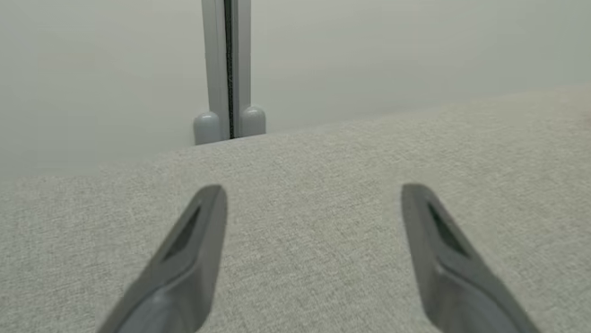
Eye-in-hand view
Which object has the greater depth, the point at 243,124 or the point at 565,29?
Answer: the point at 565,29
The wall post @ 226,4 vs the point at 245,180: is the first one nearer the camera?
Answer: no
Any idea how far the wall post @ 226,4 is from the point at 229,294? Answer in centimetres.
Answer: 49.4 cm
